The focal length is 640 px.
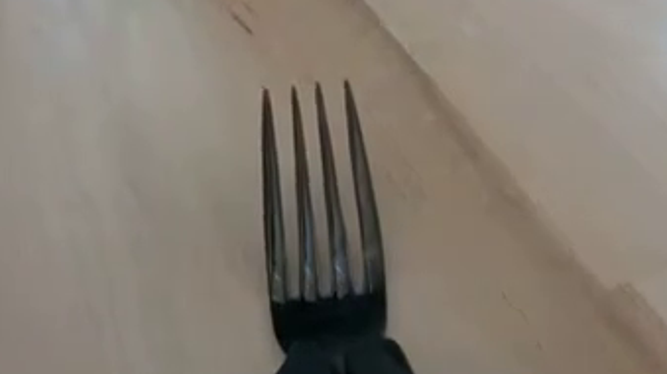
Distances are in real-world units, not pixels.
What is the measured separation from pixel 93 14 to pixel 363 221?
11.3 centimetres

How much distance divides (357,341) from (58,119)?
100mm

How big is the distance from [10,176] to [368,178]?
3.44 inches

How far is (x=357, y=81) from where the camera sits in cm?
15.7

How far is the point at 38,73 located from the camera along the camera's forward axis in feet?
0.570

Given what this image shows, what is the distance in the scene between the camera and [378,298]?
0.385ft

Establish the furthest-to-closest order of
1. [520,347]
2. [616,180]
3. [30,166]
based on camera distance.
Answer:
[30,166]
[616,180]
[520,347]

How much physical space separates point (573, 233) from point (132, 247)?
0.291 ft

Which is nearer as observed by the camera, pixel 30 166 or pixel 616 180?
pixel 616 180

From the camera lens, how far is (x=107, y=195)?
0.469ft

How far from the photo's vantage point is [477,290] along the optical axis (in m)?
0.119

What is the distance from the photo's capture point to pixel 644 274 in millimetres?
117

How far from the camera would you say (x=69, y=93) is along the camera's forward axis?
0.167 m

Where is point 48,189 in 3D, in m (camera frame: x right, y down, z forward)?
(-0.067, 0.001, 0.146)

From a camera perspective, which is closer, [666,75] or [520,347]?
[520,347]

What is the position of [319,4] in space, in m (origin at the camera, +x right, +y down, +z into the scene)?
(-0.004, -0.048, 0.177)

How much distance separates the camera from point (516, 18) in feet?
0.539

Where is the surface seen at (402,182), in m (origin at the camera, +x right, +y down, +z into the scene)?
(0.014, -0.001, 0.136)

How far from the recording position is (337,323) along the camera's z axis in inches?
4.53

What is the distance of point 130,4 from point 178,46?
27 mm

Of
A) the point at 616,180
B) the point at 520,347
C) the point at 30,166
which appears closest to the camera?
the point at 520,347

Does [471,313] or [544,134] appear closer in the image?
[471,313]
